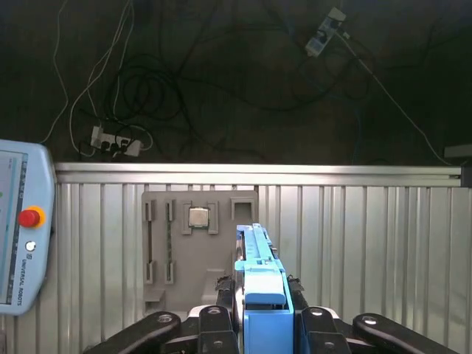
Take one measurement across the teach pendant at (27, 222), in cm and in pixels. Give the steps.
Physical span: about 28.4 cm
Endpoints: (27, 143), (27, 310)
Apparent span = 310 - 143 = 167 px
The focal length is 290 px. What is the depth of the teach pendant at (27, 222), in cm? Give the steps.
Depth = focal length * physical span / apparent span = 290 * 28.4 / 167 = 49.3 cm
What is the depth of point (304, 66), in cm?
135.2
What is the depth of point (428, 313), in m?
0.538
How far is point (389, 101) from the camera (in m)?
1.371
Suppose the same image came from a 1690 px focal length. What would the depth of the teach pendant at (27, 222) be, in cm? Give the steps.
Depth = focal length * physical span / apparent span = 1690 * 28.4 / 167 = 287.4 cm
